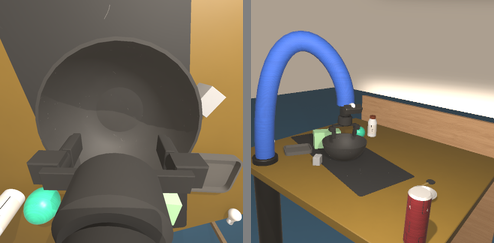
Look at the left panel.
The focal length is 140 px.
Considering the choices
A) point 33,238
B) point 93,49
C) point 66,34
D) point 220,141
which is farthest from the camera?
point 33,238

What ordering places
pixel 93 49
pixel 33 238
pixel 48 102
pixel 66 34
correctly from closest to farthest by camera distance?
pixel 93 49
pixel 48 102
pixel 66 34
pixel 33 238

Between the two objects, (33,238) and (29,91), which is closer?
(29,91)

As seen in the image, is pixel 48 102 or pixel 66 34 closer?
pixel 48 102

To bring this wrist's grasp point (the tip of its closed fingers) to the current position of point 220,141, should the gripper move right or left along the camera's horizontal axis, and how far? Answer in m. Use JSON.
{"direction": "right", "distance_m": 0.169}

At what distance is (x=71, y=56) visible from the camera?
0.122 meters

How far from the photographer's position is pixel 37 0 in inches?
6.28

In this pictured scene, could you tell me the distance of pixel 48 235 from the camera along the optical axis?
341 mm

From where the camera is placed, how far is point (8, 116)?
21.7 centimetres

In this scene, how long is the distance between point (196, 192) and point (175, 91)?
233 millimetres

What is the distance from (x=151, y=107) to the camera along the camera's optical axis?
7.98 inches

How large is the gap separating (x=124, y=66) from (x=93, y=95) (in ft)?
0.195

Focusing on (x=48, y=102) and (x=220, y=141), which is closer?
(x=48, y=102)

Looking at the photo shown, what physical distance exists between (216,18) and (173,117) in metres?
0.128

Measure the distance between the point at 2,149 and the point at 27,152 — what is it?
0.134 ft

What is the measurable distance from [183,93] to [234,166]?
0.201 metres

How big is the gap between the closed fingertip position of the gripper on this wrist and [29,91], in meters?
0.159

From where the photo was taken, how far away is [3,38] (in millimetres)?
174

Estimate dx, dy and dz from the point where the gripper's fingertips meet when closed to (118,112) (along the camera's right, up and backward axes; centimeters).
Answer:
(-0.3, 3.4, -7.1)

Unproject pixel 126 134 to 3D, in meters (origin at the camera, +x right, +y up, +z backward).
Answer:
(0.009, -0.021, -0.222)

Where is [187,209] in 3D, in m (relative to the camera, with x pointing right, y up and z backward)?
(0.144, -0.190, -0.302)

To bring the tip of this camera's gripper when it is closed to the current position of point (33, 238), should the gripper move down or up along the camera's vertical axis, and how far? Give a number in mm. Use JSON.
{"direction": "down", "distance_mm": 268}

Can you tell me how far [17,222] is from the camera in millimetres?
320

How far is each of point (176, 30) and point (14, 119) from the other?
10.45 inches

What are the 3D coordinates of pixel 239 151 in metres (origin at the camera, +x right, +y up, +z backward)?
(0.207, -0.053, -0.243)

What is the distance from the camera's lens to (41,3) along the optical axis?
161 millimetres

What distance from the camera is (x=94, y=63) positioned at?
0.509 ft
